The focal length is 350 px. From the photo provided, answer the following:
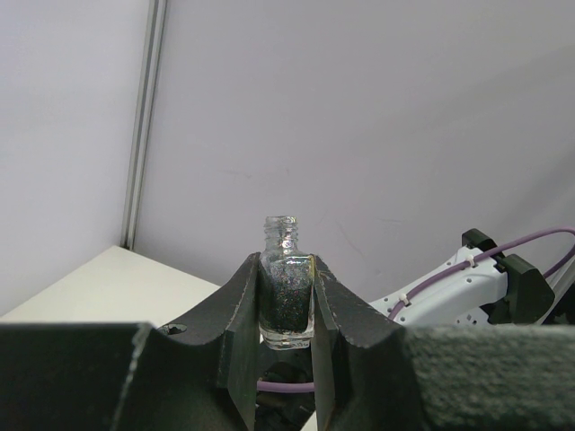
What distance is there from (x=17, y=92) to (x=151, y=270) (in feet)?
1.61

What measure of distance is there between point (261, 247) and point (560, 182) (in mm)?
669

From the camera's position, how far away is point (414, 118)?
719 mm

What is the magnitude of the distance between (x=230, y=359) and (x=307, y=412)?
38.7 cm

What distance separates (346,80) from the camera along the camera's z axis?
0.72 metres

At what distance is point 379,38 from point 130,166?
645mm

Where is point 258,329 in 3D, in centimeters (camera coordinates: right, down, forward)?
(-1.1, 3.9, 12.8)

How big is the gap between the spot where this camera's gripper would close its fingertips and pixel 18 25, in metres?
0.58

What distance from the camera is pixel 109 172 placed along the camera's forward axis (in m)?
0.81

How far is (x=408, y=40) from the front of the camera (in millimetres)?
669

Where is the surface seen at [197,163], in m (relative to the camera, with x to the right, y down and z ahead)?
(-0.227, -0.140, 0.865)

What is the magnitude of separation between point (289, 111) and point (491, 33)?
40.6 cm

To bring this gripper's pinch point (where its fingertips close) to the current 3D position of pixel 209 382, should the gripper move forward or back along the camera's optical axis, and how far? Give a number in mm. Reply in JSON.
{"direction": "back", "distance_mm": 91}

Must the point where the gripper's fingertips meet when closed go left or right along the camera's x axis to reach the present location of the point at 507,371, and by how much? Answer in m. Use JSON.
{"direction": "right", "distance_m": 0.021}

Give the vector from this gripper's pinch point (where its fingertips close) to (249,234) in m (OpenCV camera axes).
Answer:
(-0.102, 0.018, 0.758)

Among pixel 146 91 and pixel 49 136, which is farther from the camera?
pixel 146 91

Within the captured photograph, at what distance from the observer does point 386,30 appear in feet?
2.20

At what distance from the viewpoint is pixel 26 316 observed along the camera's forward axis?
0.66 meters

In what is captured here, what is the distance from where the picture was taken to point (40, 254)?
2.238 ft

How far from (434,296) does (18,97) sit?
64.7 centimetres

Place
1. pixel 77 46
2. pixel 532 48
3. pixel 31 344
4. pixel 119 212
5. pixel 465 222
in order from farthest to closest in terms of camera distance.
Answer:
pixel 119 212, pixel 465 222, pixel 532 48, pixel 77 46, pixel 31 344

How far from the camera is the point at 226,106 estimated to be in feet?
2.61

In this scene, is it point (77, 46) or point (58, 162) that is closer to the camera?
point (77, 46)

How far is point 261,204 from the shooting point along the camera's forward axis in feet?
2.85

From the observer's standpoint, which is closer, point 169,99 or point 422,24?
point 422,24

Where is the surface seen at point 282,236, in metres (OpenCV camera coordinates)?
(-0.003, 0.006, 0.133)

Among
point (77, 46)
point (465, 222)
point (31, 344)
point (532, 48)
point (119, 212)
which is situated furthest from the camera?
point (119, 212)
